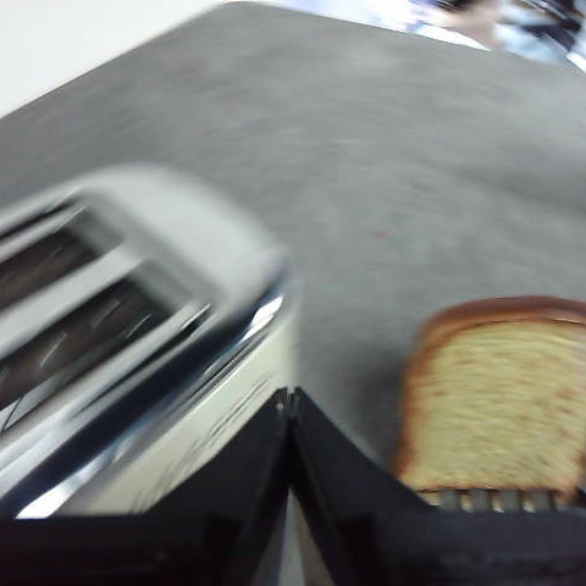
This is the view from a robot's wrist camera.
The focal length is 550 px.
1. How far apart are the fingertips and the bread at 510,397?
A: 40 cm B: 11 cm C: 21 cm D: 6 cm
C
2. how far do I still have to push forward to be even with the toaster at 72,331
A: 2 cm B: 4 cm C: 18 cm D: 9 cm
D
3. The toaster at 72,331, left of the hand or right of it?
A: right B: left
B
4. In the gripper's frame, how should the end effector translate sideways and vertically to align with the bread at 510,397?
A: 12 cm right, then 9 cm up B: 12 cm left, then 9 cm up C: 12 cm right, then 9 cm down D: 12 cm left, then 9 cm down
C
